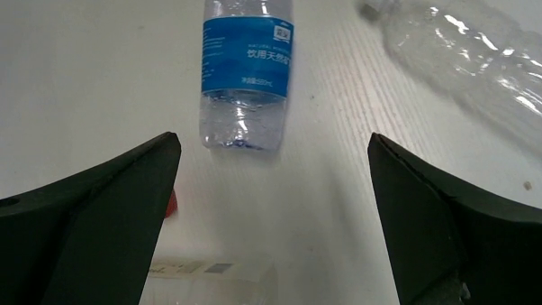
Would you say the white-capped bottle at 507,74 is left or right of the gripper?
Answer: right
Should the end effector go left or right so it's aligned with the blue-labelled bottle at 248,29?
Answer: left
Depth reading at the white-capped bottle at 507,74, in cm? Just the number.
Answer: 26.0
